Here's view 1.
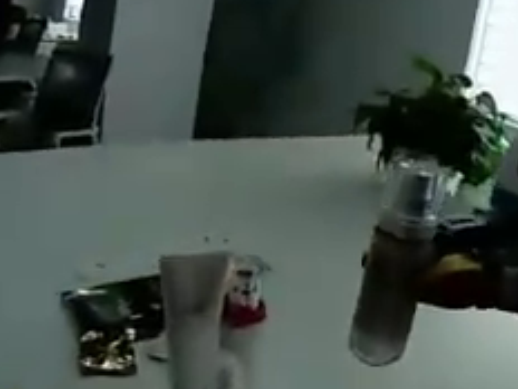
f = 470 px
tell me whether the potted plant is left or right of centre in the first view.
right
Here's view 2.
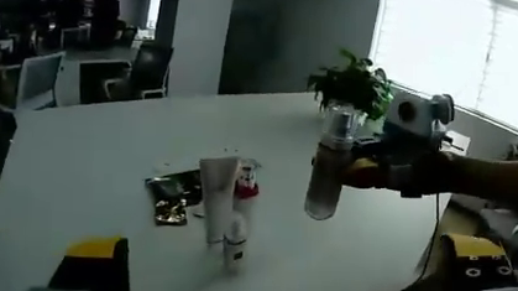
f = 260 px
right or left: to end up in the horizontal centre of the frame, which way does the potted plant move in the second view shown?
left
